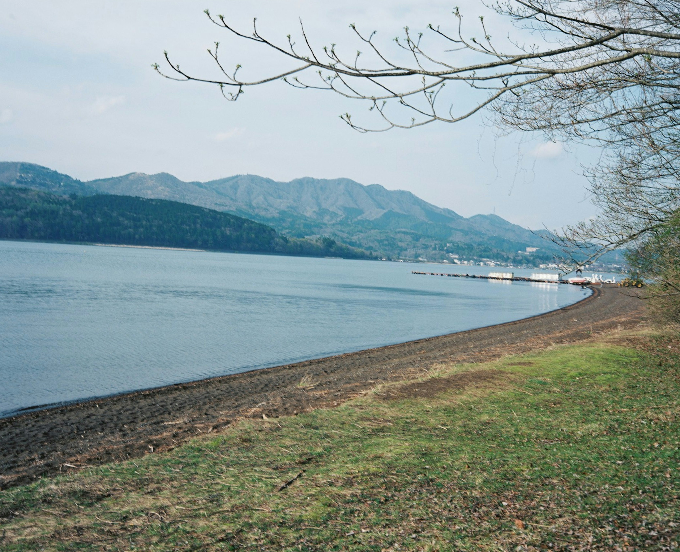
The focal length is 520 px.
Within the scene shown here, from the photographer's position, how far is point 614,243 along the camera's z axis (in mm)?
7237

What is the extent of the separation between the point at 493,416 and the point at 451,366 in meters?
6.44

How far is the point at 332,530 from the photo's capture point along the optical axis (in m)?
4.58

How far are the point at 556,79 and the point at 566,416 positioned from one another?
17.3 feet

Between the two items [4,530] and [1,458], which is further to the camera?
[1,458]

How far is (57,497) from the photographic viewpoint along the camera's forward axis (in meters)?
5.98

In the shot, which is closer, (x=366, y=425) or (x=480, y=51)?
(x=480, y=51)

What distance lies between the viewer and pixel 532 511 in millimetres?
4750

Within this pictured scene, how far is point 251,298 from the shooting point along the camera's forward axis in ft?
181

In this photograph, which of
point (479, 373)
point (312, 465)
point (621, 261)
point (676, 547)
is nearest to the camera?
point (676, 547)

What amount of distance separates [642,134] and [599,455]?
4.22 meters

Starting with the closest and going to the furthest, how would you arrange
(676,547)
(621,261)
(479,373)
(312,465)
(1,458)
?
(676,547)
(312,465)
(1,458)
(479,373)
(621,261)

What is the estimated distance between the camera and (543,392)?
1014cm

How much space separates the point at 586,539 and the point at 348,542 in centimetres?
195

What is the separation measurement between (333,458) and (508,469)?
2135mm

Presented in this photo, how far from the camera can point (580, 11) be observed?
574 cm

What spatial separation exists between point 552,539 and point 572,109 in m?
4.37

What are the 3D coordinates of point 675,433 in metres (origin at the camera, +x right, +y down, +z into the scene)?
(4.45, 2.09, 6.85)

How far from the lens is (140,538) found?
15.4 feet

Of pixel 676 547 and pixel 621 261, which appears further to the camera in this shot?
pixel 621 261

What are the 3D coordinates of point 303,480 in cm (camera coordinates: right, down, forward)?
(-42, 233, 587)

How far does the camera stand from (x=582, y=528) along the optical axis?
4392mm

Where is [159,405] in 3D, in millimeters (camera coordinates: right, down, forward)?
(-5218, 3733, 14831)
